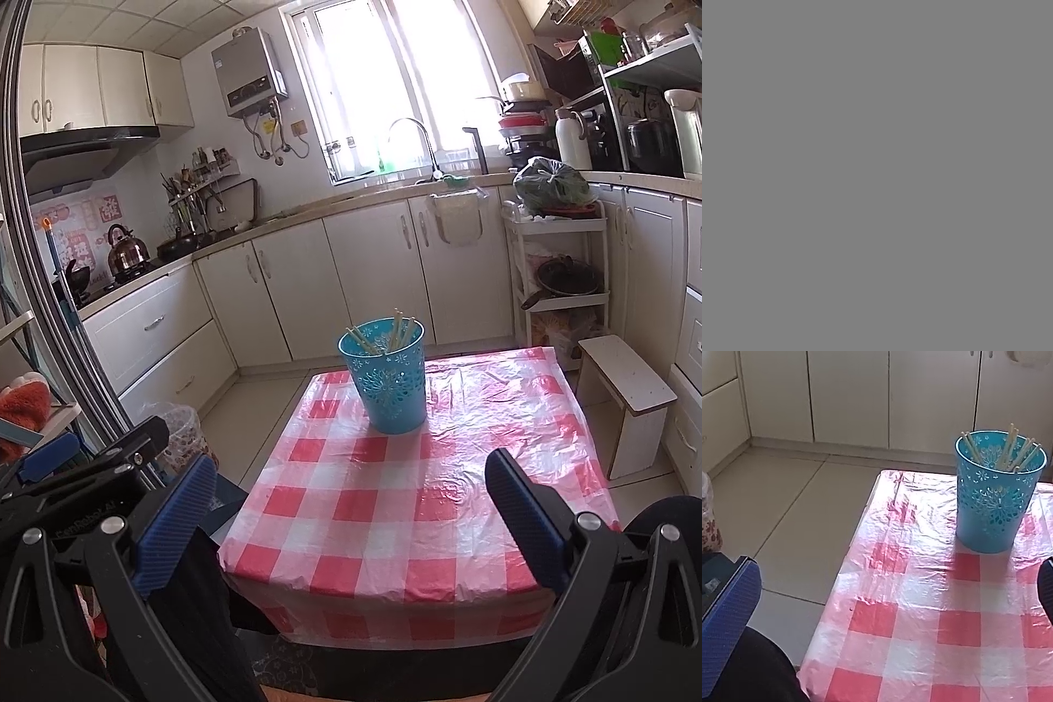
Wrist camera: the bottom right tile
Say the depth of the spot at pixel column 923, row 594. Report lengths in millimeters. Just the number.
468
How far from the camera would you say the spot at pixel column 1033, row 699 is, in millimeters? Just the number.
326
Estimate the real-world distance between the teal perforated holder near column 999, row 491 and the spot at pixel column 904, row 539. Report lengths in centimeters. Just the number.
17.7
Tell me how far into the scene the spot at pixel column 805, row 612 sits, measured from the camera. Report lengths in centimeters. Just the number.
95.7
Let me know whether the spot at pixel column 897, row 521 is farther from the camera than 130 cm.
no
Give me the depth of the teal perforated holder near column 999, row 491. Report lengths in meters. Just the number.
0.438
